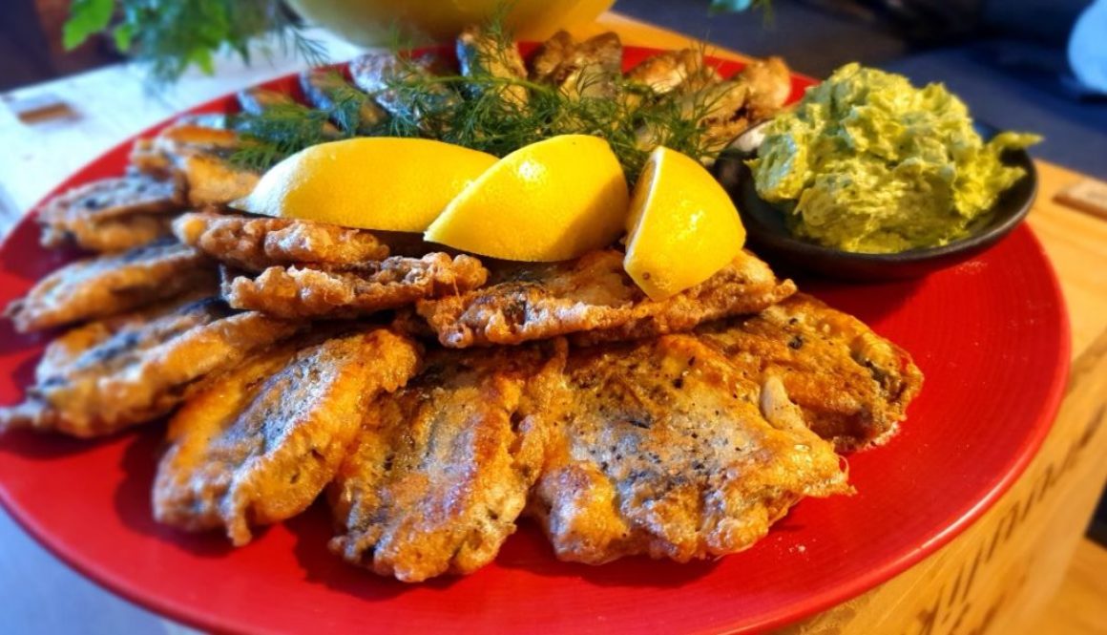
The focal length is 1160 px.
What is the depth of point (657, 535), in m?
0.275
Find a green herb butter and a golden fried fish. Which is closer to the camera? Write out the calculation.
Green herb butter: at (883, 165), depth ≈ 34.4 cm
Golden fried fish: at (671, 455), depth ≈ 29.1 cm
Depths: 29.1 < 34.4
Closer to the camera: golden fried fish
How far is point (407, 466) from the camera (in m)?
0.293
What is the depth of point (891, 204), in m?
0.342
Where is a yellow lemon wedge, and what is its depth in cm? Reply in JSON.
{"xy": [368, 183], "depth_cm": 32.6}
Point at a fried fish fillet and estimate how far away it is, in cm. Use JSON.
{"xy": [594, 303], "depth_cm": 31.2}
